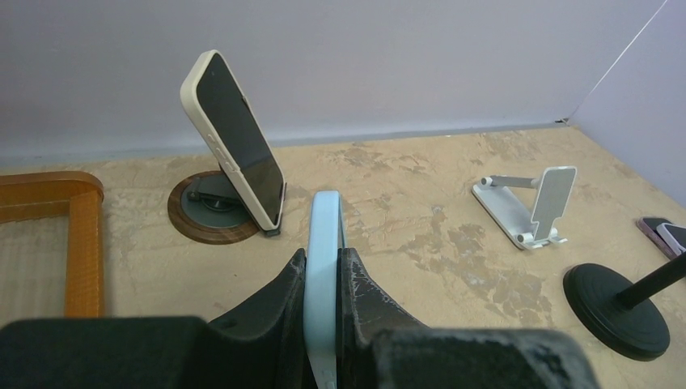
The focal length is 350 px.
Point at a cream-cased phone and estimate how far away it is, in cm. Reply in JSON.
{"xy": [218, 109], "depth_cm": 25.1}
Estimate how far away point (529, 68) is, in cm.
61.5
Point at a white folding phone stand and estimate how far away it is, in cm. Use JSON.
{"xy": [530, 237], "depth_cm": 41.8}
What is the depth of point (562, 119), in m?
0.834
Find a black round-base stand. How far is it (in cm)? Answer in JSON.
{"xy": [613, 307], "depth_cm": 37.4}
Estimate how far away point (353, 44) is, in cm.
41.3
